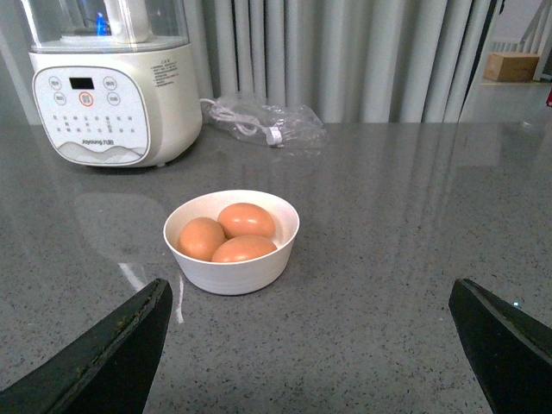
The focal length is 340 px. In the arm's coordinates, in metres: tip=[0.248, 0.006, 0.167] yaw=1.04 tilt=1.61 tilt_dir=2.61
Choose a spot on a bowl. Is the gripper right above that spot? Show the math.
Bowl: pixel (228, 276)
Where the gripper would land: below the image
Error right in the image ~ -0.046 m
Error up in the image ~ 0.130 m
Image right, in the arm's axes = (cos(yaw), sin(yaw)) = (cos(1.04), sin(1.04)) = (0.506, 0.862)
Image up, in the arm's axes = (-sin(yaw), cos(yaw)) = (-0.862, 0.506)
Move = error right * image right + error up * image up = -0.046 * (0.506, 0.862) + 0.130 * (-0.862, 0.506) = (-0.135, 0.026) m
Target = tip + move = (0.248, 0.006) + (-0.135, 0.026) = (0.113, 0.032) m
Length of the move = sqrt((-0.135)**2 + 0.026**2) = 0.137 m
Lined up (within 0.02 m)? 0.137 >= 0.02, so no
